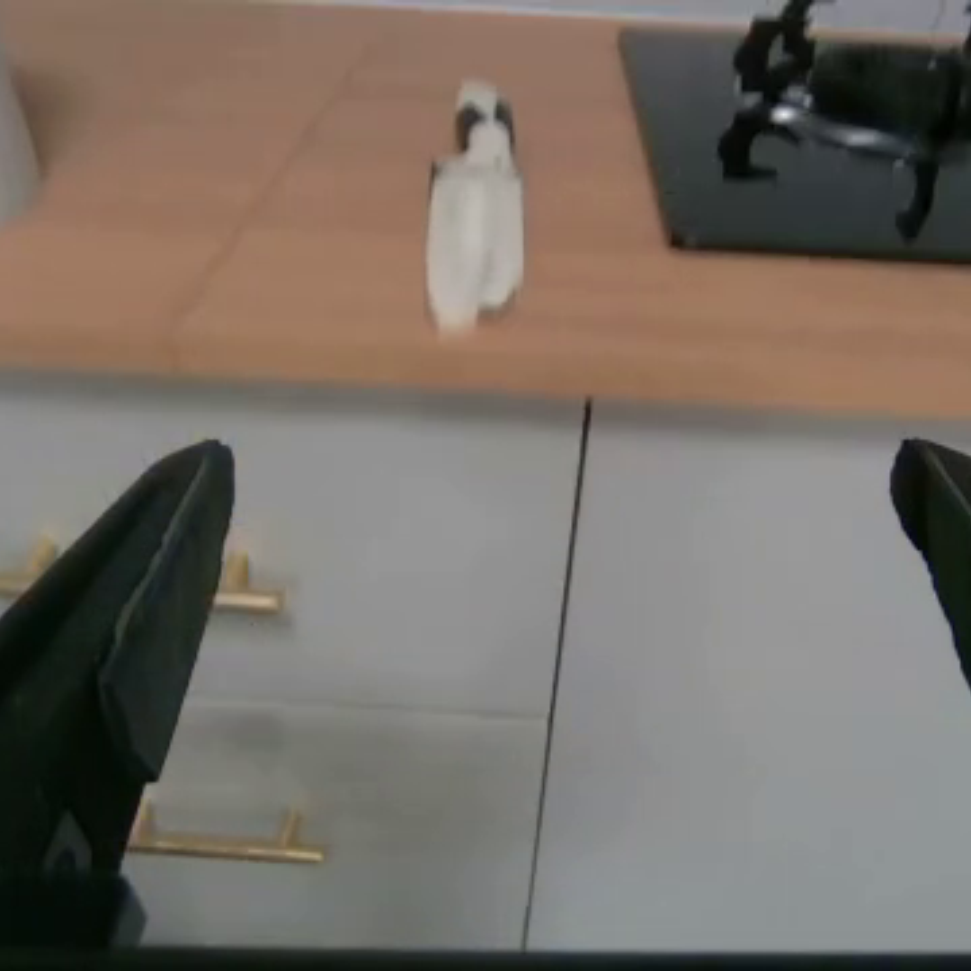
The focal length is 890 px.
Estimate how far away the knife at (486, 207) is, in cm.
41.1
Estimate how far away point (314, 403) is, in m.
0.383
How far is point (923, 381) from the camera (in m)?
0.358
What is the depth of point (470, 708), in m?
0.548
